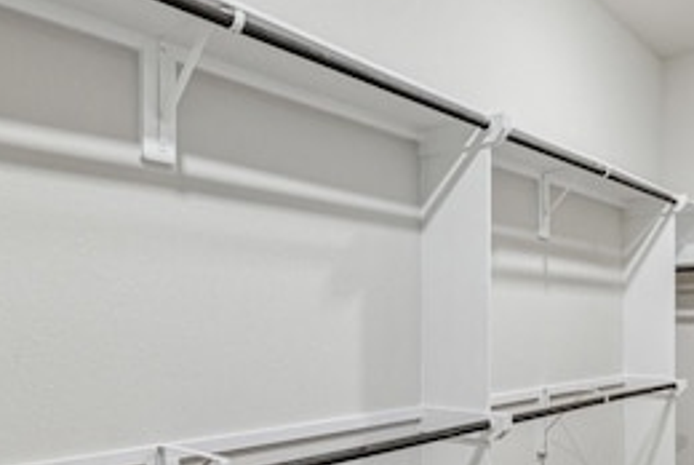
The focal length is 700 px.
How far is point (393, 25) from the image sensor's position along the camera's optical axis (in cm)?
216

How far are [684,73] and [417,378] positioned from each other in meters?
2.75

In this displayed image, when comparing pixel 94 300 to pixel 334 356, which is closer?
pixel 94 300

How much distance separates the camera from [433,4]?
233 cm

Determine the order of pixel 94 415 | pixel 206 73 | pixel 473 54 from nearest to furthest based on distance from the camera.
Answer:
pixel 94 415, pixel 206 73, pixel 473 54

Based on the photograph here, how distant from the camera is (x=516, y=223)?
2.65m

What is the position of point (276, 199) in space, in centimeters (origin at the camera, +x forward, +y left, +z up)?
(176, 17, 7)

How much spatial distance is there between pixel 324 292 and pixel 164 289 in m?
0.48

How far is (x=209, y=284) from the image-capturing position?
1594 mm

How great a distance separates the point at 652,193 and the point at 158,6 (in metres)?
2.28

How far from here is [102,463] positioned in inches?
53.2

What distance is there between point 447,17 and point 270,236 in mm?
1092

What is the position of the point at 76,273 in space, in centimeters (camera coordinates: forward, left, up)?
(138, 52, -9)

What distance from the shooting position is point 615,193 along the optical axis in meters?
3.08

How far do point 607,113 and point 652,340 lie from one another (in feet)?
3.58

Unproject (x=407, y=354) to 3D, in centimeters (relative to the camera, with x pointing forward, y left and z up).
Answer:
(206, -18, -37)

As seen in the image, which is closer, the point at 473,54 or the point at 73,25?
the point at 73,25

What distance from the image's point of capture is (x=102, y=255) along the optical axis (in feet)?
4.66

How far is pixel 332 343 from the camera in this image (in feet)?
6.08

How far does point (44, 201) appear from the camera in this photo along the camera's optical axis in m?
1.35

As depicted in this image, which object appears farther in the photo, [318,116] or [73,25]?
[318,116]

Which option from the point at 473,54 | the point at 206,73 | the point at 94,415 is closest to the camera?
the point at 94,415

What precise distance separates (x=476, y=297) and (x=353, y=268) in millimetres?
366
